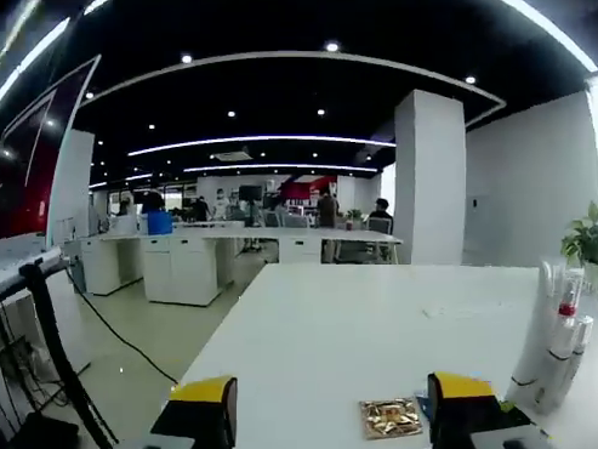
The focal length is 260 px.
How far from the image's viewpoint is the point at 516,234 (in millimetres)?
2166

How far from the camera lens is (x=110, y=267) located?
103.36 inches

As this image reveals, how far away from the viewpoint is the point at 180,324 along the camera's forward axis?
6.674ft

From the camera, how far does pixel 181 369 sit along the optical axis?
136.6cm

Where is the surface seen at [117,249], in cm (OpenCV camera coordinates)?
(-241.9, 22.2, 275.1)

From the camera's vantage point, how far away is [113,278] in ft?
8.684

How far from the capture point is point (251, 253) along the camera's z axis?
5.256 metres

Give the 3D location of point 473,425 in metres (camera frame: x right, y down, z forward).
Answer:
(0.054, 0.062, 0.047)

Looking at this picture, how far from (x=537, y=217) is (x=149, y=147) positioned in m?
6.710

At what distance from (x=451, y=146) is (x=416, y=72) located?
96.5 cm

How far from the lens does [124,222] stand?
109.13 inches

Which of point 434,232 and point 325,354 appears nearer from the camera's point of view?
point 325,354

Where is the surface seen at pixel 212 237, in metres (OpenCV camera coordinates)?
(-0.875, 0.110, 2.497)

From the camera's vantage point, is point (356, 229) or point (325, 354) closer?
point (325, 354)

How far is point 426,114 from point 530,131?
1342 mm

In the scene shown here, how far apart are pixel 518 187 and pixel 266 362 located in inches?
128.43

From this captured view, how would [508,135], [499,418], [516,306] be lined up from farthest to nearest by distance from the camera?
[508,135]
[516,306]
[499,418]

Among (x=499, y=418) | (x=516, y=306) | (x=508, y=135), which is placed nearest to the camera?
(x=499, y=418)

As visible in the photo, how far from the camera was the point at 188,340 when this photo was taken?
5.817ft

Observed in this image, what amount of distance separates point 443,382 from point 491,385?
0.285 meters

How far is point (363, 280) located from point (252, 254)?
14.912 ft

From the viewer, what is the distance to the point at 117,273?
2.717 m

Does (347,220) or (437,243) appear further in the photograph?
(347,220)
